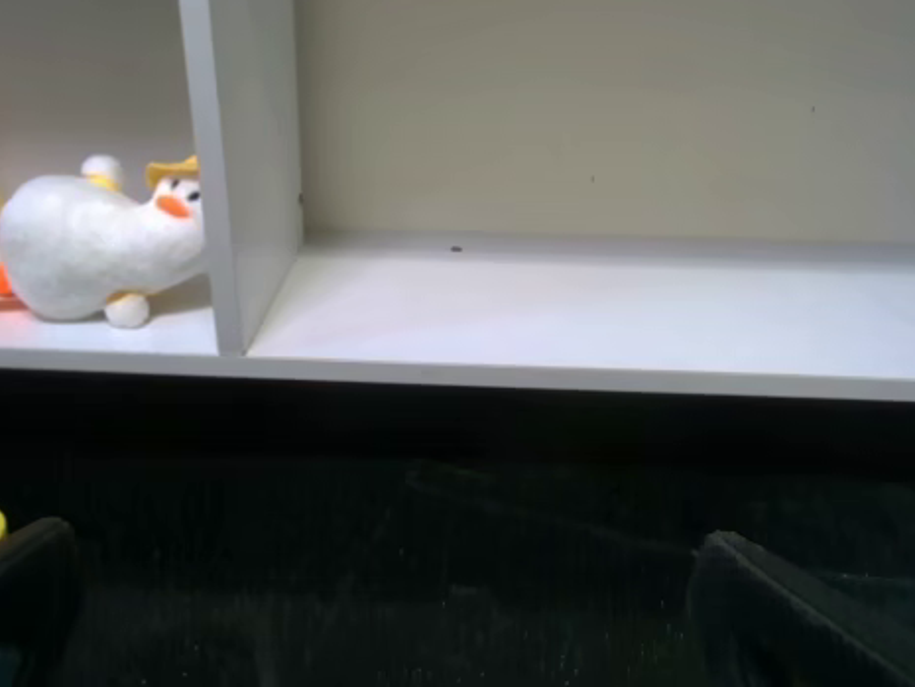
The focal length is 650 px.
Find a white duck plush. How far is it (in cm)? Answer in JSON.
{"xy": [99, 250], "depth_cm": 34.1}
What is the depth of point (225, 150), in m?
0.29
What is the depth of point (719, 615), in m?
0.09
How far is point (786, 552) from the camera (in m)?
0.32
